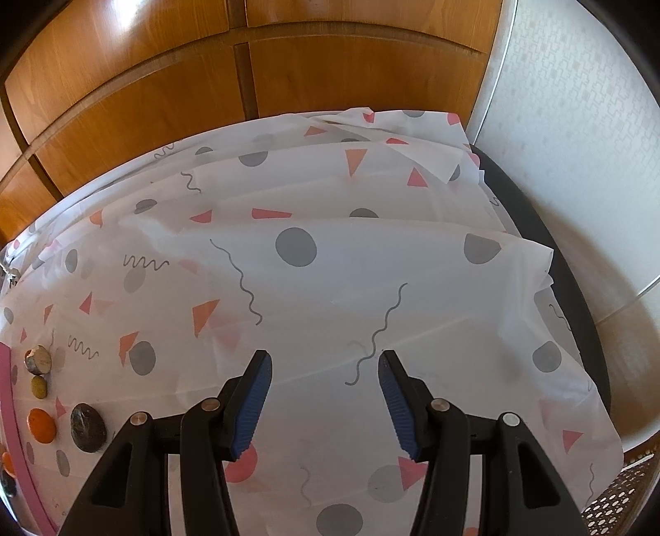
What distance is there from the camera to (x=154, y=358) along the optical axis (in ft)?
0.553

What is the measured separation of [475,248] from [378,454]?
0.158 meters

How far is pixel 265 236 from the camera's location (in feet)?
0.603

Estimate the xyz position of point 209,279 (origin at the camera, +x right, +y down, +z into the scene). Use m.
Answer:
(-0.098, -0.007, 0.202)

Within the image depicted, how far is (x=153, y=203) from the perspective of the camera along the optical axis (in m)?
0.222

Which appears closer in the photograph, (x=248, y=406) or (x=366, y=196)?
(x=248, y=406)

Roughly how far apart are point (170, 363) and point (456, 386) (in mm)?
219

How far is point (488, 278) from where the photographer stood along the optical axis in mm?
161

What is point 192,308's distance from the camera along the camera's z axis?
0.189m

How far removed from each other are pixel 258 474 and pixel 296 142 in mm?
347

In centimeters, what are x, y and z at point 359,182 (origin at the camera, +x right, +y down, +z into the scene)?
(3.6, -10.8, 24.3)

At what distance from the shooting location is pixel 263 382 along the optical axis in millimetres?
99

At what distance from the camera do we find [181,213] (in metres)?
0.215

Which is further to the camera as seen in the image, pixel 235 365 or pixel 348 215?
pixel 348 215

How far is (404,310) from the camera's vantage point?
183 mm

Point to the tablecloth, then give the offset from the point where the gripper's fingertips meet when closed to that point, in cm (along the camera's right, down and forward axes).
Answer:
[330,268], offset (0.3, -5.0, 5.6)

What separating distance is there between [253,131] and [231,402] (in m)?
0.336
